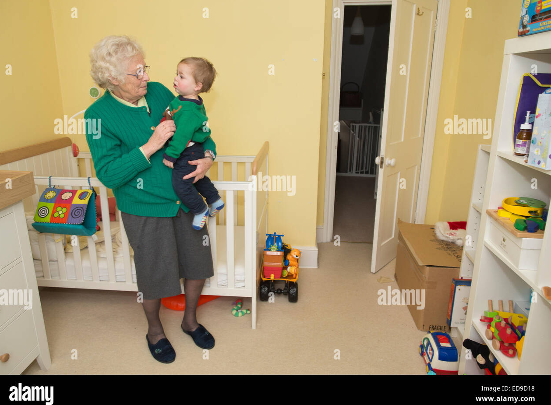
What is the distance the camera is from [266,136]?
2.70 meters

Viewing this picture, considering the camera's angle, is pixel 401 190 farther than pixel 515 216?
Yes

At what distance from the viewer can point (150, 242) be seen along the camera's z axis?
177 cm

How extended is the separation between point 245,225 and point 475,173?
1154 millimetres

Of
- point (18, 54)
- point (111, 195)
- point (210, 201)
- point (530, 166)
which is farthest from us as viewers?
point (111, 195)

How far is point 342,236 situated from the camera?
3.52 metres

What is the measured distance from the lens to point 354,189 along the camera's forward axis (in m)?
5.00

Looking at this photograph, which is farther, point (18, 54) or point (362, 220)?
point (362, 220)

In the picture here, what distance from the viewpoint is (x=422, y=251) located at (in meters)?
2.26

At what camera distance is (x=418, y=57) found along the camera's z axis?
109 inches

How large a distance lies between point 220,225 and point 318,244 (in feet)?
3.06

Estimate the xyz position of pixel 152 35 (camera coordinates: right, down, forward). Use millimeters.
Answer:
(-791, -1077, 2561)

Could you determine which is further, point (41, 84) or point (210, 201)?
point (41, 84)

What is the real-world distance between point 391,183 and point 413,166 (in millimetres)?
406

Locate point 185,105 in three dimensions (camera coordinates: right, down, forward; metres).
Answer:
(-0.37, -0.40, 1.64)

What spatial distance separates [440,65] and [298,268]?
1.83 metres

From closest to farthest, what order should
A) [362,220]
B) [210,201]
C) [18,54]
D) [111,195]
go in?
[210,201], [18,54], [111,195], [362,220]

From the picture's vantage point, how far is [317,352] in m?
2.00

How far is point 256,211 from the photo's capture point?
2.06 metres

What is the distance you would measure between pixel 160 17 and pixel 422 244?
2.15 meters

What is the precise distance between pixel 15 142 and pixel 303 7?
1920 millimetres

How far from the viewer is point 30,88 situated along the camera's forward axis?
243cm

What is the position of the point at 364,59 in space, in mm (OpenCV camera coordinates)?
(1459, -2349, 6576)
